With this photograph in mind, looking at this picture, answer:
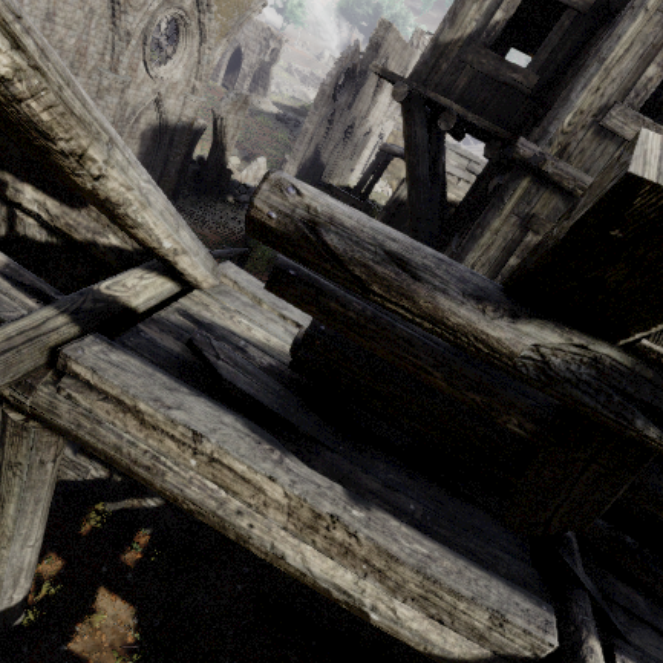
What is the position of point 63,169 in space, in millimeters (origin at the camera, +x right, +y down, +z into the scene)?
(-1475, -874, 2782)

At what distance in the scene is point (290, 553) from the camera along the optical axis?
12.0ft

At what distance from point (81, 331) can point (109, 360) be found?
1.73ft

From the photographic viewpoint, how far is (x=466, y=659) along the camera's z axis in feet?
11.9

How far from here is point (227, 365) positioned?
418cm

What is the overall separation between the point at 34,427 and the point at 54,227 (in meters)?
3.27

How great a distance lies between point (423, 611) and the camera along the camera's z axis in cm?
360

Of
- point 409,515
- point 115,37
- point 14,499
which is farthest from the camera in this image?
point 115,37

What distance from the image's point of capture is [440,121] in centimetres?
912

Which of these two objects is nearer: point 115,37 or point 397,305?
point 397,305

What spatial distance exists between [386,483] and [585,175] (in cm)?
539

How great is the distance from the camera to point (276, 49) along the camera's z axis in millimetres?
48797

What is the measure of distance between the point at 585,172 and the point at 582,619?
19.1 feet

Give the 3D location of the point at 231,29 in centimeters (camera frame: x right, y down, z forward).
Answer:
(-350, -1037, 1833)

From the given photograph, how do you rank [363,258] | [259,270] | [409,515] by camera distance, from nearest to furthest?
[363,258], [409,515], [259,270]

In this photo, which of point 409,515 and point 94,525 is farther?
point 94,525

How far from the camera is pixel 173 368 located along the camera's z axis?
4207 mm

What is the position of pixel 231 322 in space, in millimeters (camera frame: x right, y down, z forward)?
(-1071, -74, 5263)

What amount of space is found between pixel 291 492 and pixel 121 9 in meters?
15.4

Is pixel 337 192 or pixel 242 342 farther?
pixel 337 192

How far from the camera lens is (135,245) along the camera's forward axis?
19.9 feet

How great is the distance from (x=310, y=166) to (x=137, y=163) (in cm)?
3024

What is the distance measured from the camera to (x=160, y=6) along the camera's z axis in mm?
15500
